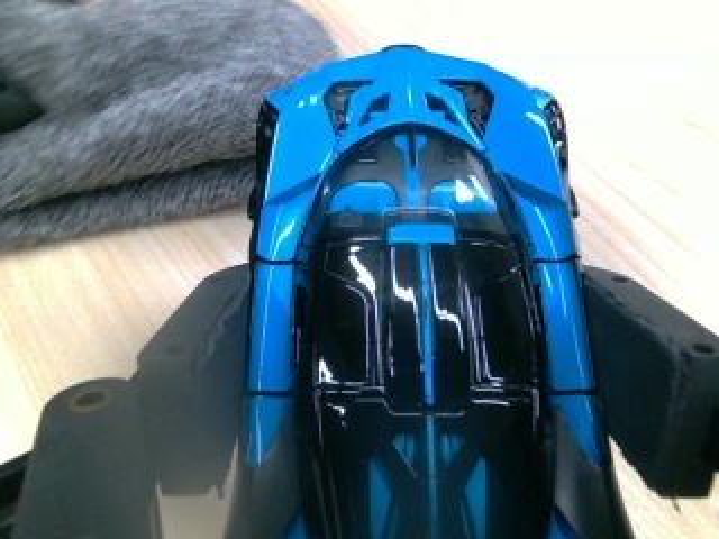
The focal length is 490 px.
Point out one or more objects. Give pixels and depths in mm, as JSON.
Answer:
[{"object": "cloth", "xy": [117, 99], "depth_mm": 157}, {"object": "car", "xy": [419, 281], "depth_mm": 78}]

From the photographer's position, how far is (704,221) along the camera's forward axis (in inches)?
6.80

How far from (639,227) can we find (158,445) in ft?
0.555

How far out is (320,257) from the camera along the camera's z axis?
8.2 cm

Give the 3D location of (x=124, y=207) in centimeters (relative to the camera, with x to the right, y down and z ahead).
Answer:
(-7.9, -2.1, 16.5)

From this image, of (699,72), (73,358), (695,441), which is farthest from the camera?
(699,72)

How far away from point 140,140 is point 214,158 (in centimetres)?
2.3

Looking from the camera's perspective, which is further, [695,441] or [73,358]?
[73,358]

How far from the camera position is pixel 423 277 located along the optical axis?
0.078 metres

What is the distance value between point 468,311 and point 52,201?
0.148 m

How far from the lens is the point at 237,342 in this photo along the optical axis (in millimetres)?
77

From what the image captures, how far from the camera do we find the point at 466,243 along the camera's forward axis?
0.081m

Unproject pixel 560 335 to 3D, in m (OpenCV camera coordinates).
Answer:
(0.033, 0.011, 0.079)

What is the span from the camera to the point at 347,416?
0.243 ft

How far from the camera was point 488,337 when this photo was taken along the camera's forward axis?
7.7cm

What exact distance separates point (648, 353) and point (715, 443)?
0.045ft

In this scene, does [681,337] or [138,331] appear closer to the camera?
[681,337]

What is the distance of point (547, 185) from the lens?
0.281 ft
